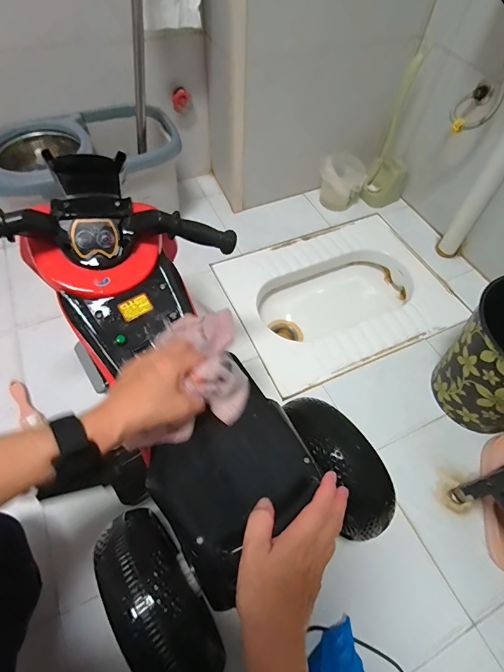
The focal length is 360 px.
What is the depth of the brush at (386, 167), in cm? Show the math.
Edge pixels: (424, 50), (366, 204)
Actual size across the line of sight ≈ 47.0 cm
Apparent size = √((424 - 366)² + (204 - 50)²) = 165 px
Distance = focal length × actual size / apparent size = 360 × 47.0 / 165 = 102.5 cm
